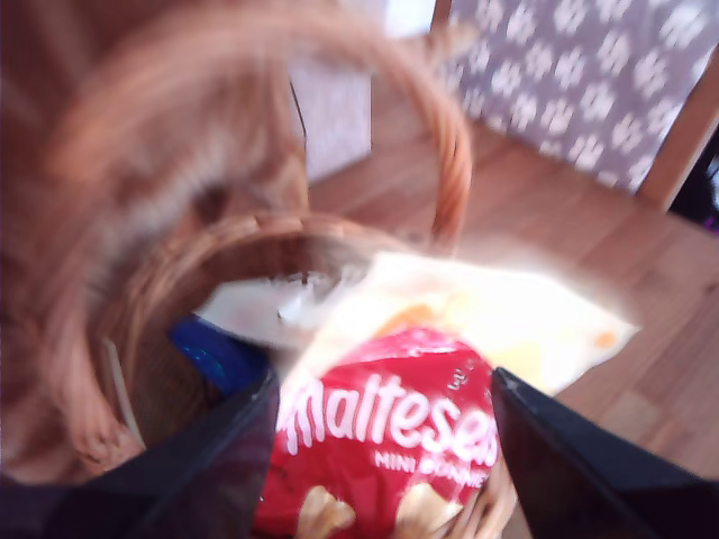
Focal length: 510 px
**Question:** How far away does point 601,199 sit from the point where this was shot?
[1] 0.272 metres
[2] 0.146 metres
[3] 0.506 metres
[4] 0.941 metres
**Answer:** 3

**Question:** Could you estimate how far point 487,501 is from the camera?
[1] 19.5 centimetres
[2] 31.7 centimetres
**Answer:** 1

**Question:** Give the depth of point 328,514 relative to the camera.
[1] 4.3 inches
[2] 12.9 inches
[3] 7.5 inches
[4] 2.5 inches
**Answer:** 3

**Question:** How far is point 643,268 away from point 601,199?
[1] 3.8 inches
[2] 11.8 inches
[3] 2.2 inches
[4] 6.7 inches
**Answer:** 1

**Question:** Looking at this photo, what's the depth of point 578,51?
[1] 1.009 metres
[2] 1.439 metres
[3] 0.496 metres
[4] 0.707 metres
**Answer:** 3

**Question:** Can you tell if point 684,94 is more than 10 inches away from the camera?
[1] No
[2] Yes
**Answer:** 2

